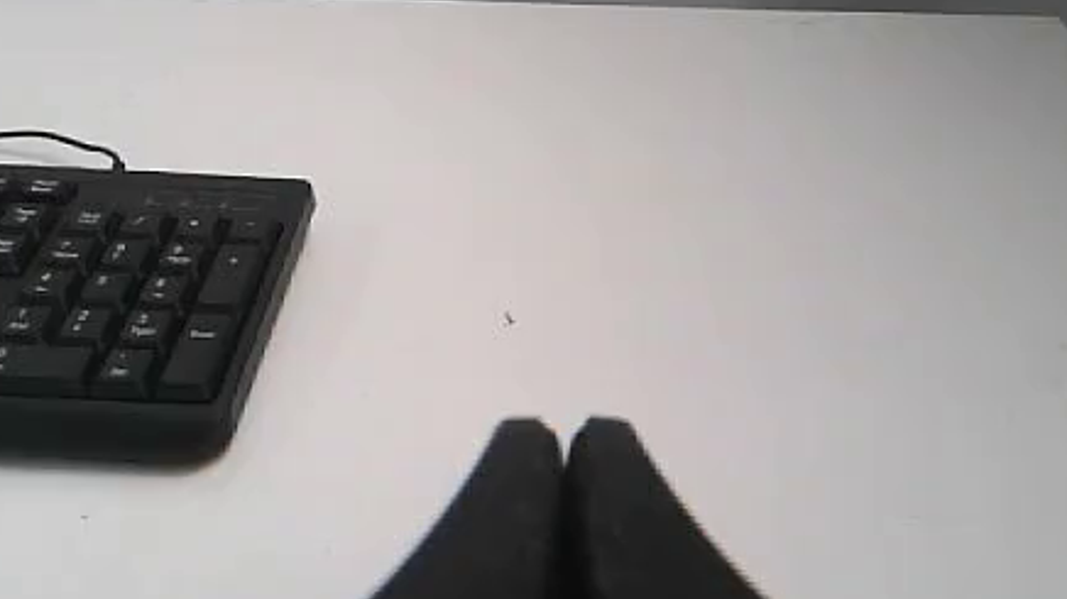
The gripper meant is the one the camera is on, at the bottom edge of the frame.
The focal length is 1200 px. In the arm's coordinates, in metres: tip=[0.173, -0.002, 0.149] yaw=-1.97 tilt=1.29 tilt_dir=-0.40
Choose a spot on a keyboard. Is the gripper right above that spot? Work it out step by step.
Keyboard: pixel (25, 309)
Going straight down, the gripper lands: below the picture
Gap right in the picture ≈ -0.157 m
Gap up in the picture ≈ 0.207 m
Picture right, in the arm's axes = (cos(yaw), sin(yaw)) = (cos(-1.97), sin(-1.97)) = (-0.389, -0.921)
Picture up, in the arm's axes = (-sin(yaw), cos(yaw)) = (0.921, -0.389)
Move = gap right · picture right + gap up · picture up = -0.157 · (-0.389, -0.921) + 0.207 · (0.921, -0.389) = (0.252, 0.064) m
Target = tip + move = (0.173, -0.002) + (0.252, 0.064) = (0.425, 0.062) m
Distance to move = √(0.252² + 0.064²) = 0.260 m
Lined up (within 0.02 m)? 0.260 ≥ 0.02, so no
